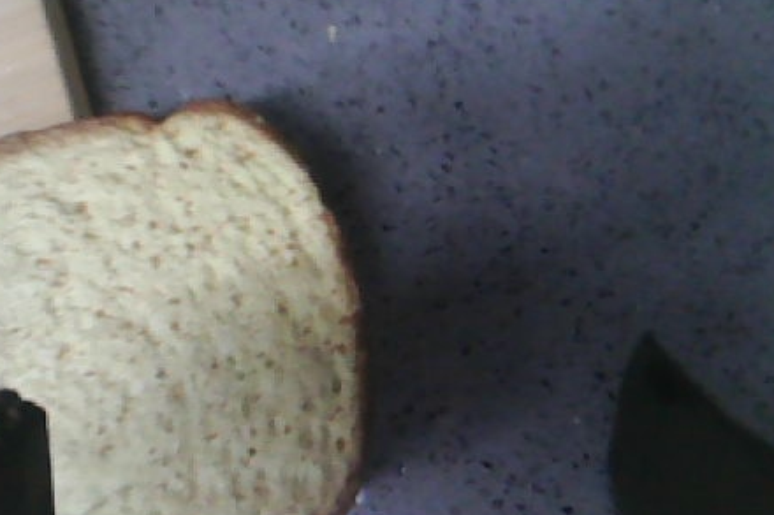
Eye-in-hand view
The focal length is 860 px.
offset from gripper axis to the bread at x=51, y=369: left: 6 cm, down: 3 cm
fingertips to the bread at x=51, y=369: 10 cm
